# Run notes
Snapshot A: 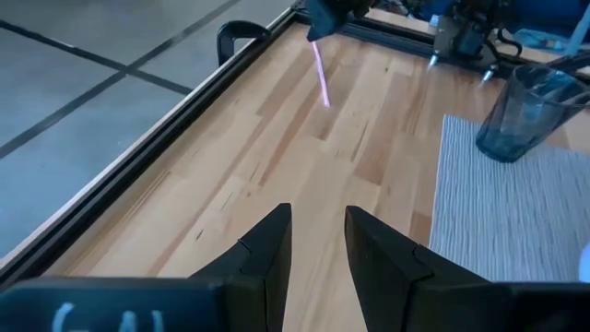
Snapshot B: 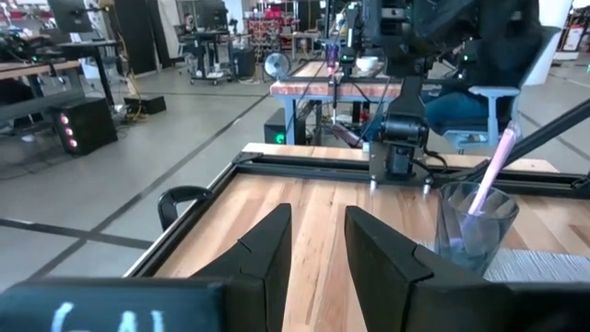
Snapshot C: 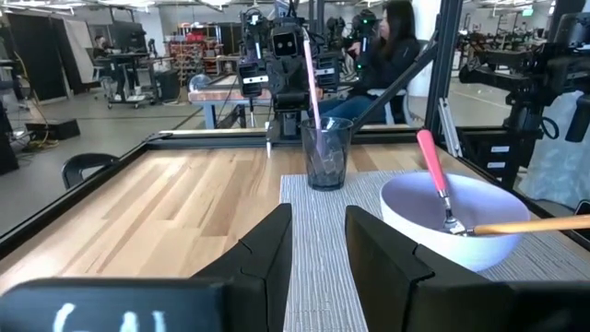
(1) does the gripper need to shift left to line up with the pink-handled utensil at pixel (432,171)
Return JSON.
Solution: {"estimate": false}
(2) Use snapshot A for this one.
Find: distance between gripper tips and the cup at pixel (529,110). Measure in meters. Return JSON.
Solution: {"estimate_m": 0.390}
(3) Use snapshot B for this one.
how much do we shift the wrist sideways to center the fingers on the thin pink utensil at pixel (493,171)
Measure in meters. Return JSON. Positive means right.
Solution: {"right_m": 0.168}
